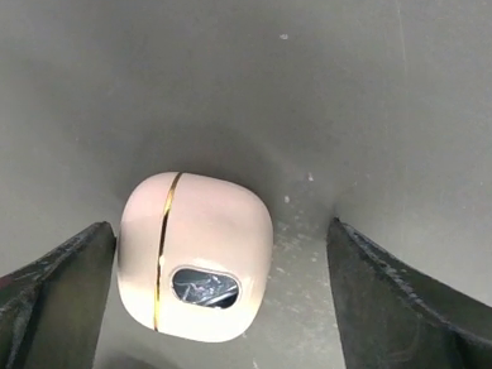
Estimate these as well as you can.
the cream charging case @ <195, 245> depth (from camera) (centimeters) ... 13.5
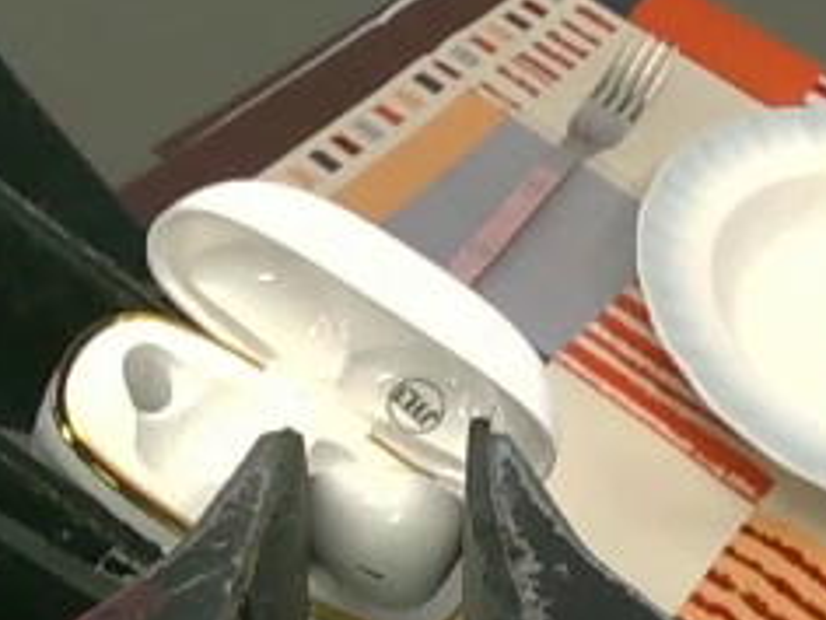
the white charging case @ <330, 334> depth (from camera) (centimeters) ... 15.7
